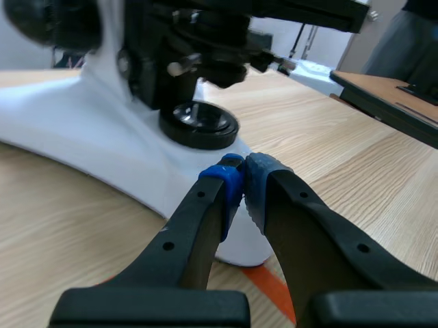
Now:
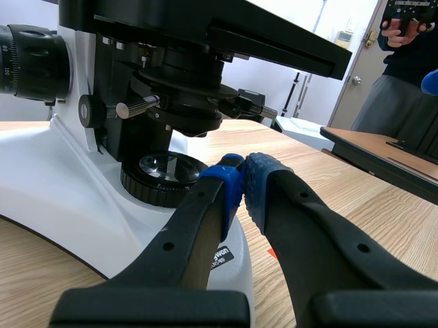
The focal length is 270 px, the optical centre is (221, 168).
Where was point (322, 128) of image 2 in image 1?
[332, 72]
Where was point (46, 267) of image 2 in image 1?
[98, 200]
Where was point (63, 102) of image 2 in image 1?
[93, 54]
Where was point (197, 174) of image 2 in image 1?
[223, 122]
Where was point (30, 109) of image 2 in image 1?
[31, 54]
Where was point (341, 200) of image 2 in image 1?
[346, 145]
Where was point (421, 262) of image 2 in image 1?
[413, 199]
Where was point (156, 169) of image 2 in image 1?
[189, 117]
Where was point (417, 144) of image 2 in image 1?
[428, 88]
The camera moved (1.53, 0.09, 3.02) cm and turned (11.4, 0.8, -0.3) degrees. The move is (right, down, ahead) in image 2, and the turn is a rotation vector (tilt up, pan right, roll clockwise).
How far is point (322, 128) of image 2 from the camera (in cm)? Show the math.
In image 1: (332, 72)
Lens distortion: small
With the camera's turn undone = (332, 72) rotated by (-11.4, -0.8, 0.3) degrees = (323, 130)
Disparity in y = 130 - 128 = 2 px, too small to triangulate
Estimated depth ≈ 92.6 cm
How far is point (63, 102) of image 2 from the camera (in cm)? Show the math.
In image 1: (93, 54)
Lens distortion: small
With the camera's turn undone = (93, 54) rotated by (-11.4, -0.8, 0.3) degrees = (97, 112)
Disparity in x = 97 - 63 = 34 px
Pixels from centre = 97 - 221 = -124 px
Depth = (focal length × move right - pixels from centre × move ahead) / disparity = (270 × 1.53 - (-124) × 3.02) / 34 = (413.1 - (-374.48)) / 34 = 787.58 / 34 = 23.2 cm
